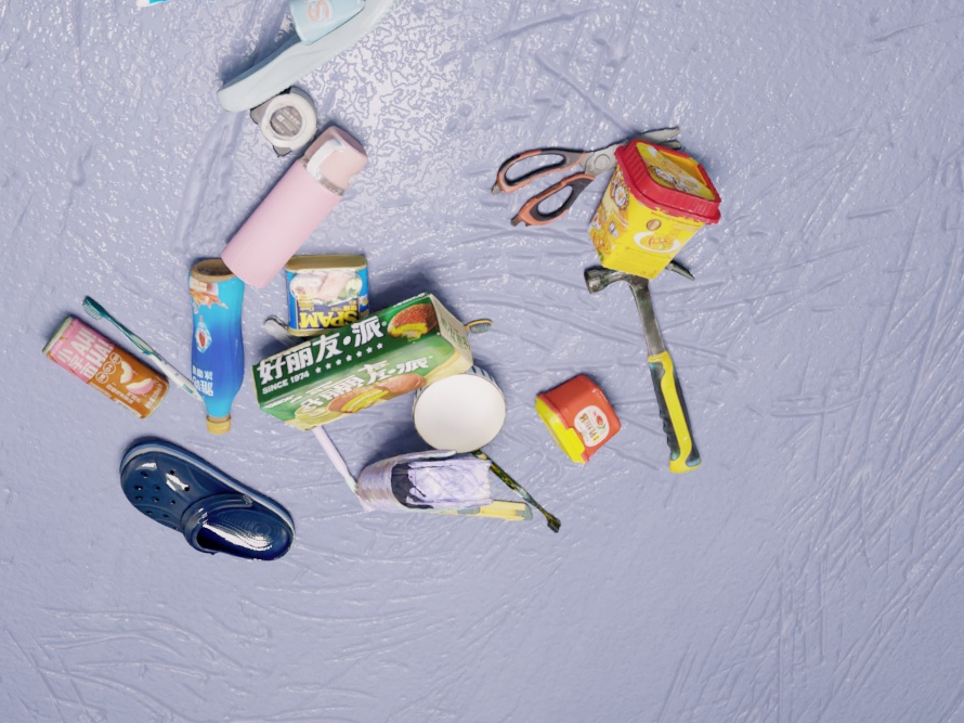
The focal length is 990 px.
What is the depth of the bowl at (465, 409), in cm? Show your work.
Opposite edges: (413, 409), (506, 409)
Actual span parallel to the image plane ≈ 11.7 cm
Apparent span = 506 - 413 = 93 px
Depth = focal length * actual span / apparent span = 990 * 11.7 / 93 = 124.5 cm
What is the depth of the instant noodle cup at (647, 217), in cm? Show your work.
Opposite edges: (679, 150), (634, 275)
Actual span parallel to the image plane ≈ 15.2 cm
Apparent span = sqrt((679 - 634)^2 + (275 - 150)^2) = 133 px
Depth = focal length * actual span / apparent span = 990 * 15.2 / 133 = 113.1 cm
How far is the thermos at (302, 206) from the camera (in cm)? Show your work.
Opposite edges: (352, 135), (237, 276)
Actual span parallel to the image plane ≈ 20.4 cm
Apparent span = sqrt((352 - 237)^2 + (276 - 135)^2) = 182 px
Depth = focal length * actual span / apparent span = 990 * 20.4 / 182 = 111.0 cm
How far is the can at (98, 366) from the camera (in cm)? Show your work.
Opposite edges: (54, 332), (159, 404)
Actual span parallel to the image plane ≈ 15.3 cm
Apparent span = sqrt((159 - 54)^2 + (404 - 332)^2) = 127 px
Depth = focal length * actual span / apparent span = 990 * 15.3 / 127 = 119.3 cm
